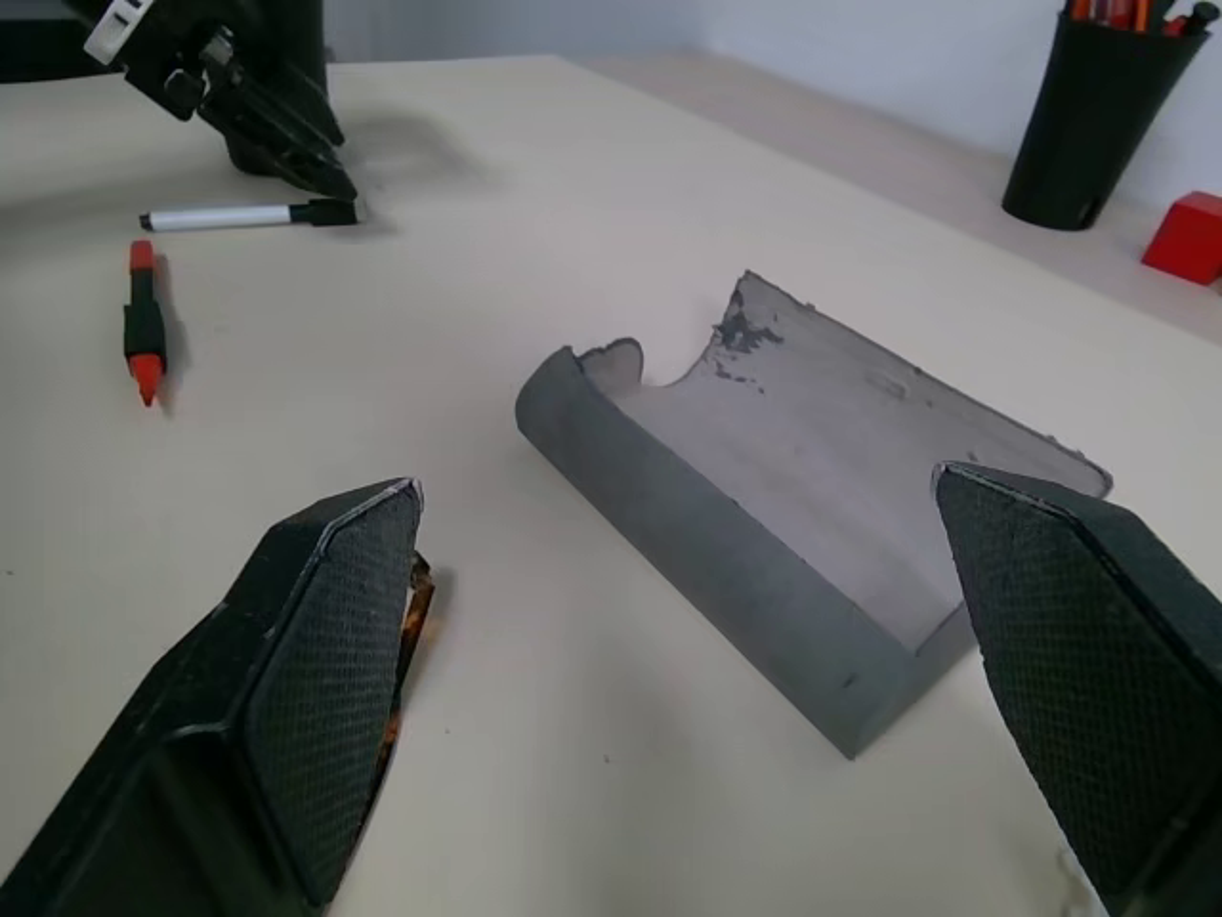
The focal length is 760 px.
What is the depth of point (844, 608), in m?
0.18
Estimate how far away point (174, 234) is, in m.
0.38
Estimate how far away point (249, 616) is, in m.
0.06
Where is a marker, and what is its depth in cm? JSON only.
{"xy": [325, 211], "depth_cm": 39.5}
